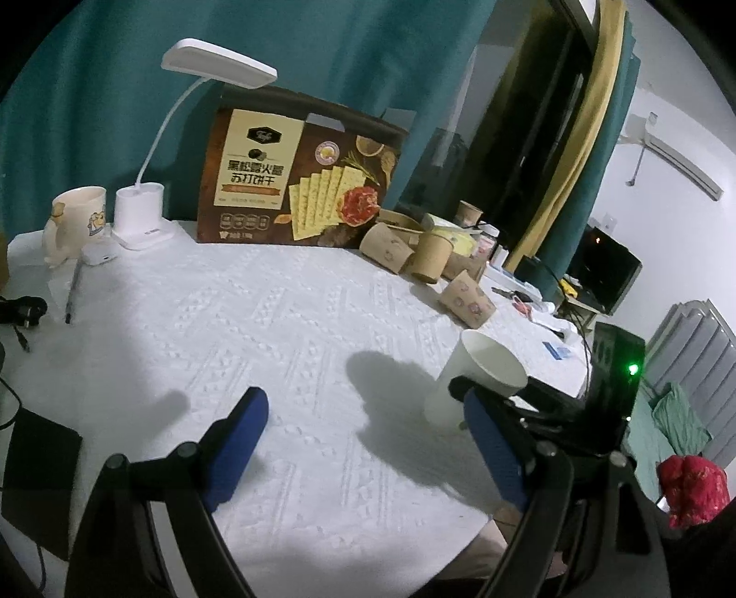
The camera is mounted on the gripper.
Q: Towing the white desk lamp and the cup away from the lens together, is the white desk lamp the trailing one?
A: Yes.
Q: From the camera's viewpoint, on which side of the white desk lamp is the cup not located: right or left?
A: Left.
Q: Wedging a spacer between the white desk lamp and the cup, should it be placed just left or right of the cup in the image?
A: Left.
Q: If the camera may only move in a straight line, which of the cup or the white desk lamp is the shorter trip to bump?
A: The white desk lamp.
